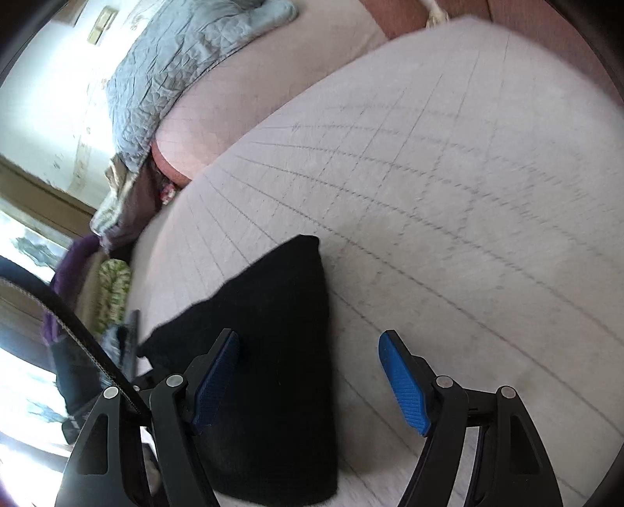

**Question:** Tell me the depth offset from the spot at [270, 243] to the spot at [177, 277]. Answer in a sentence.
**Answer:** The spot at [177, 277] sits 0.133m further back.

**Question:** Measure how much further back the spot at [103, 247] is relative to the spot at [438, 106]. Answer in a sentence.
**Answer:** The spot at [103, 247] is 0.580m farther back.

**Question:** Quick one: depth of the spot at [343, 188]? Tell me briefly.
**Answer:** 0.184m from the camera.

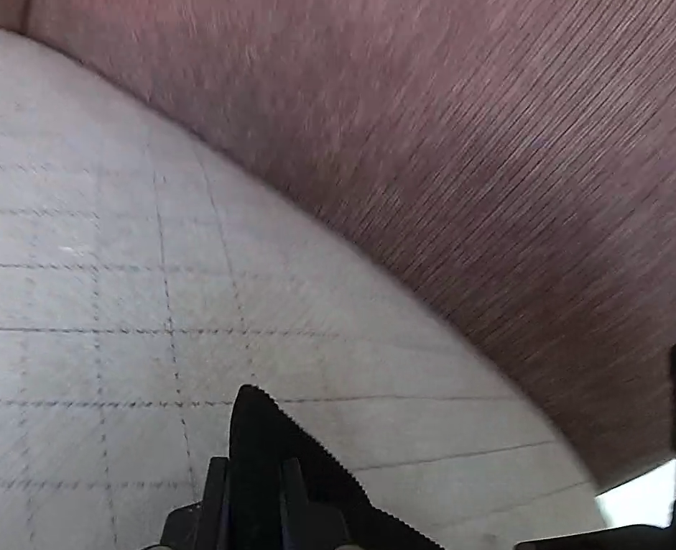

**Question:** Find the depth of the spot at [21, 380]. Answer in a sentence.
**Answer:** I'd estimate 0.146m.

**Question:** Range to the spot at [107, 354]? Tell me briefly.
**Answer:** 0.172m or so.

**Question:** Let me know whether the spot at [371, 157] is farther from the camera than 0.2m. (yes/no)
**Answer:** Yes.

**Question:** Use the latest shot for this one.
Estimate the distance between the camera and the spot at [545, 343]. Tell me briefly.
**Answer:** Looks like 0.270m.

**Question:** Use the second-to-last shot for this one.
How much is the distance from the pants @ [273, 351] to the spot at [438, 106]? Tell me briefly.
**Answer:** roughly 0.228m

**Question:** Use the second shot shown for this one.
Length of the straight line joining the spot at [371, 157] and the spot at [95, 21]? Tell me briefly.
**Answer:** approx 0.278m

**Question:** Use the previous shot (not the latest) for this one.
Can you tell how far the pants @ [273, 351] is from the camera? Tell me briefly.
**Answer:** 0.121m, roughly.

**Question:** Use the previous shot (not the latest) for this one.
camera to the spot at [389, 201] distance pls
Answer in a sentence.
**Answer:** It's about 0.152m away.

